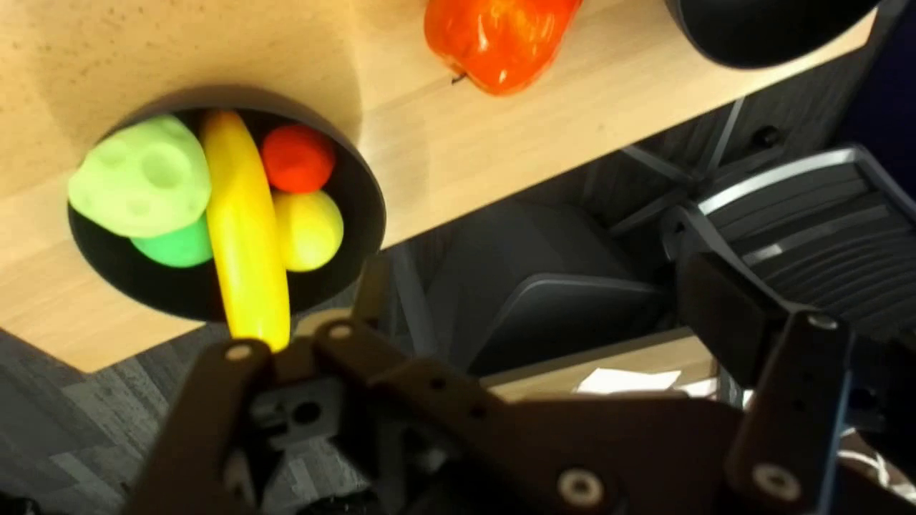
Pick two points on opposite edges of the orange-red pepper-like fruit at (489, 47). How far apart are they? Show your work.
True size ≈ 6.8 cm
Edge pixels: (430, 47), (557, 47)
Apparent size = 557 - 430 = 127 px
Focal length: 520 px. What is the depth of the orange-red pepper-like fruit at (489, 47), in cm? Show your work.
Distance from the camera = focal length · true size / apparent size = 520 · 6.8 / 127 = 27.8 cm
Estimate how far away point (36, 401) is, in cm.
170.9
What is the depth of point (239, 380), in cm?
9.5
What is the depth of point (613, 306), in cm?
143.3
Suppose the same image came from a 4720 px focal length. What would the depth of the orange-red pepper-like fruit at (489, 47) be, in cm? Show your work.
Distance from the camera = focal length · true size / apparent size = 4720 · 6.8 / 127 = 252.7 cm
